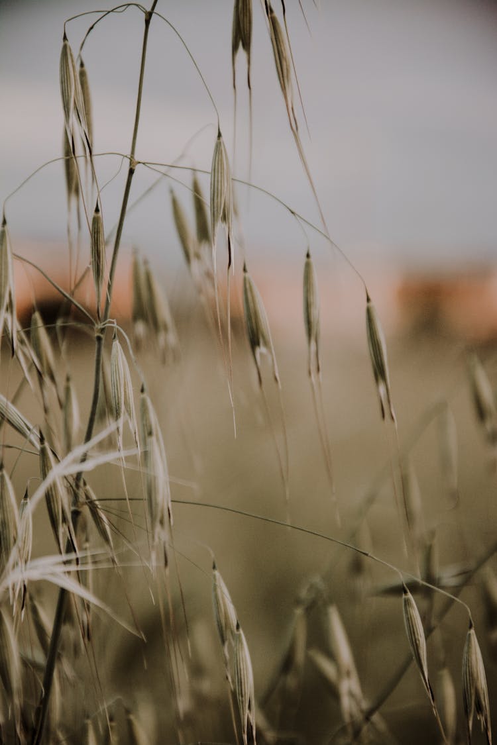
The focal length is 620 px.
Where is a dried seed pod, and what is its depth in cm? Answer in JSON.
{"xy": [378, 357], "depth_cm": 11.5}
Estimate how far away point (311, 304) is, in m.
0.116
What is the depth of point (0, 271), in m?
0.097
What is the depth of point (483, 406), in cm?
14.8
